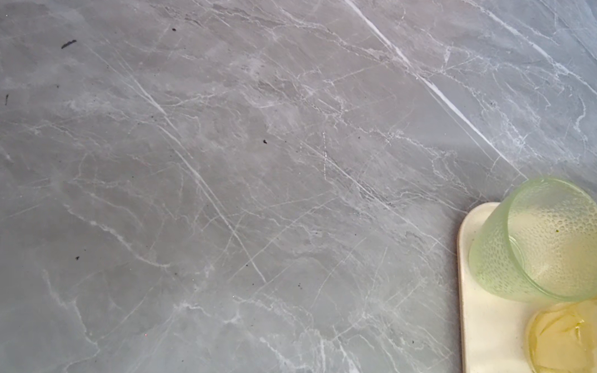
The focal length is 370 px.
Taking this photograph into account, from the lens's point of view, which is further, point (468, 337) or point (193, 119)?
point (193, 119)

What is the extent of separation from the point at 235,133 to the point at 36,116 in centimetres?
14.2

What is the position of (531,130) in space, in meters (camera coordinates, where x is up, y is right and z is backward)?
(0.050, 0.221, -0.321)

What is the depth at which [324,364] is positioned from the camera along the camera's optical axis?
0.838 ft

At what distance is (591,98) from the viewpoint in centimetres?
33.4

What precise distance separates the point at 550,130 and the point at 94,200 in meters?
0.39

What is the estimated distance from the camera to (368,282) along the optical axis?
0.27 metres

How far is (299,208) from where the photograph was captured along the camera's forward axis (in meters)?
0.30

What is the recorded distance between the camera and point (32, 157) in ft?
1.04

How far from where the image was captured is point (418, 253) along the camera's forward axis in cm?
28.1

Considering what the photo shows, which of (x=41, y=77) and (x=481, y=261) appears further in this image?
(x=41, y=77)

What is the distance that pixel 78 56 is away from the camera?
34.8 cm

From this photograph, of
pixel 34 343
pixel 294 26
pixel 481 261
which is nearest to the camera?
pixel 481 261

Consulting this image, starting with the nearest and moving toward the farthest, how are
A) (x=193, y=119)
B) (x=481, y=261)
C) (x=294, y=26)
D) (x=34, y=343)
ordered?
1. (x=481, y=261)
2. (x=34, y=343)
3. (x=193, y=119)
4. (x=294, y=26)

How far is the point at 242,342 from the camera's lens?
26.3cm

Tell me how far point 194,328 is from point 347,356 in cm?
10.5

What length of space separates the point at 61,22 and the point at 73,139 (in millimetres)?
104

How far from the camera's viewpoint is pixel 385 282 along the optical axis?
274 mm

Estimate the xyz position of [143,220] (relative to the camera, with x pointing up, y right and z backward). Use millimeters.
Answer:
(-24, -106, -296)

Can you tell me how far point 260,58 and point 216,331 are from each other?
0.705 ft

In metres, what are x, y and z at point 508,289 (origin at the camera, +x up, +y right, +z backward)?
(-0.063, 0.136, -0.218)

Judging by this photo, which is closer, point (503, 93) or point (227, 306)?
point (227, 306)

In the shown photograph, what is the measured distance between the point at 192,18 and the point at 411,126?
212mm
